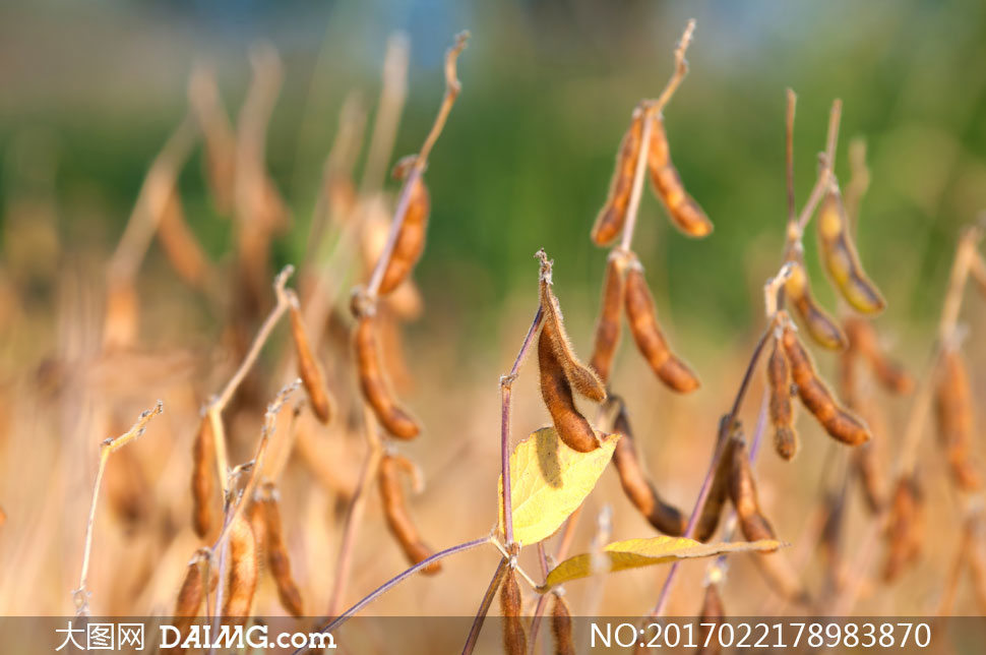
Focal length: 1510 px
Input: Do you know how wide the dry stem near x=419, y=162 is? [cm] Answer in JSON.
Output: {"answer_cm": 0.4}
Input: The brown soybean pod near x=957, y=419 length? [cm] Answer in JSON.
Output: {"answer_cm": 5.4}
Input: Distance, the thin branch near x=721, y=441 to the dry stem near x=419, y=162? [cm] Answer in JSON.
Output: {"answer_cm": 13.9}
